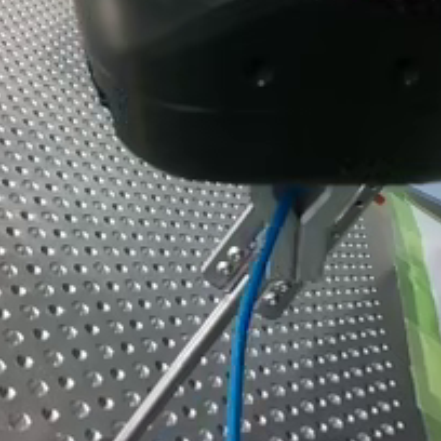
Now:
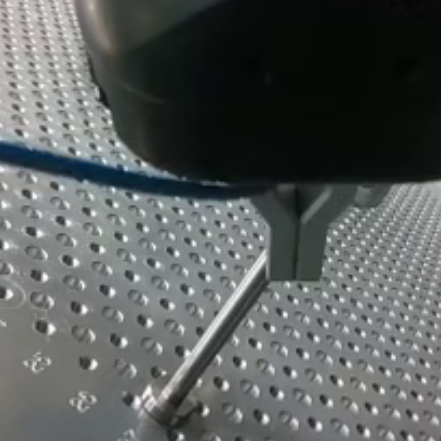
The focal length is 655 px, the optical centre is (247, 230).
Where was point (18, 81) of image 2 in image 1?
out of view
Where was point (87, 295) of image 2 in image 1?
[9, 373]
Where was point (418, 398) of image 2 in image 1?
[294, 366]
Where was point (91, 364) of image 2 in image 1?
out of view
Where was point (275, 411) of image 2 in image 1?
[191, 431]
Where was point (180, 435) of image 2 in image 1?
out of view
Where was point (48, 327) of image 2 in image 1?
out of view
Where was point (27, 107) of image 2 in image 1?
out of view
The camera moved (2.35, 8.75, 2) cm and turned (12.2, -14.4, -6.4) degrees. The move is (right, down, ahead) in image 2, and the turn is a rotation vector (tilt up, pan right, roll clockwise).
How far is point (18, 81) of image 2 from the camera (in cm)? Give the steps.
Same point in image 1: out of view, so can't triangulate
Depth ≈ 38.6 cm
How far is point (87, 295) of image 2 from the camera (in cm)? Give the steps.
Same point in image 1: (9, 373)
Lens distortion: small
With the camera's turn undone = (9, 373) rotated by (-12.2, 14.4, 6.4) degrees = (152, 496)
Shift in y = 496 - 295 = 201 px
Pixels from centre = 496 - 230 = 266 px
Depth = (focal length × move down - pixels from centre × move ahead) / shift = (655 × 8.75 - 266 × 2) / 201 = (5731.25 - 532) / 201 = 5199.25 / 201 = 25.9 cm
